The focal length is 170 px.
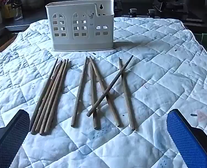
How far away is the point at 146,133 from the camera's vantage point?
263 millimetres

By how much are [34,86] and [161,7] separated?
906 mm

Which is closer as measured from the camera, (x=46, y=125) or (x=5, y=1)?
(x=46, y=125)

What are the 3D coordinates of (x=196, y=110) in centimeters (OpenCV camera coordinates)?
(18.0, 5.6, 29.0)

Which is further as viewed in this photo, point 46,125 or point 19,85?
point 19,85

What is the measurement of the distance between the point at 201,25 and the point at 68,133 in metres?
0.882

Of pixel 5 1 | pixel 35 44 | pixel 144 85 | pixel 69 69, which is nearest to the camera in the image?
pixel 144 85

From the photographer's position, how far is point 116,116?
292 mm

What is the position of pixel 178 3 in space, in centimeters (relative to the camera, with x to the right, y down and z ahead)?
(50.6, -52.2, 95.7)

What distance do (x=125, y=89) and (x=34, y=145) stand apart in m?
0.208

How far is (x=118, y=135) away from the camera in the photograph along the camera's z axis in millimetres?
263

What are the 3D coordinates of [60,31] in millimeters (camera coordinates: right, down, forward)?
(-124, -152, 465)

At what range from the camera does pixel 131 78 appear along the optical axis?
1.257 ft

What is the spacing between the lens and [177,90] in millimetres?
344

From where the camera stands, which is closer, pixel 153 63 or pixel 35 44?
pixel 153 63

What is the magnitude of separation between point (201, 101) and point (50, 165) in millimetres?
304

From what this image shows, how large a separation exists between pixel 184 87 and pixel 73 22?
1.104ft

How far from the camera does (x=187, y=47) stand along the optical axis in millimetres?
504

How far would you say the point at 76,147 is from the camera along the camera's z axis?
0.246m

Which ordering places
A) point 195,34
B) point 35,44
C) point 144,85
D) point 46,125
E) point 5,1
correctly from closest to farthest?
point 46,125 → point 144,85 → point 35,44 → point 195,34 → point 5,1

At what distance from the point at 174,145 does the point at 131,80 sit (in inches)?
7.24

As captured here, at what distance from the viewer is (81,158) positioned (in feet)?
0.751

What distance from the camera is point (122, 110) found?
30.7 centimetres
